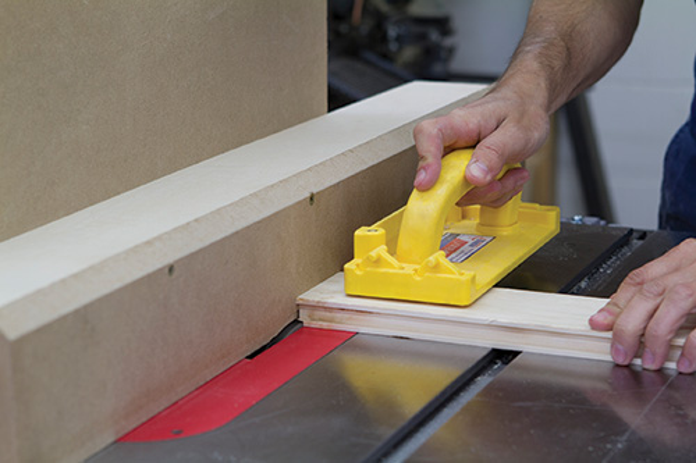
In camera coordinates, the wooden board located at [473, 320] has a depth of 107.8 cm.
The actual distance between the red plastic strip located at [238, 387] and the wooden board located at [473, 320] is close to 17.5 cm.
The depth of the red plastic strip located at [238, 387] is 102.3 cm.
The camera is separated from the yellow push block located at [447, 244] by 122.2 cm.
